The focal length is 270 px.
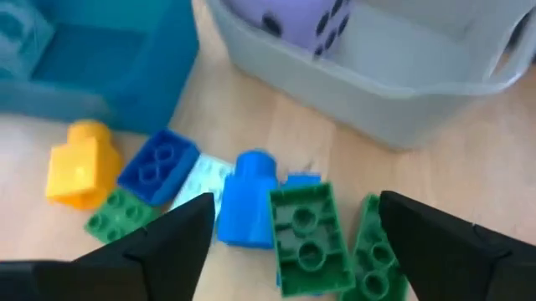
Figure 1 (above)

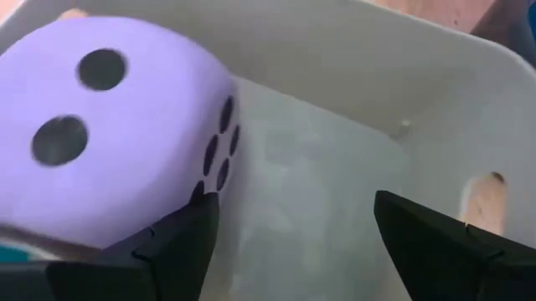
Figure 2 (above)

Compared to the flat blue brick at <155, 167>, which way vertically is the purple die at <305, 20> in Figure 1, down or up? up
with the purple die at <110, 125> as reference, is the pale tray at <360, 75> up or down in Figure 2 up
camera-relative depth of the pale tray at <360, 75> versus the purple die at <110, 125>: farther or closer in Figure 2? farther
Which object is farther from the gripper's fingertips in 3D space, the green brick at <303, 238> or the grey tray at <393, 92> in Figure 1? the grey tray
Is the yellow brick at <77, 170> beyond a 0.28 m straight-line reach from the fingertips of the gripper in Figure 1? no
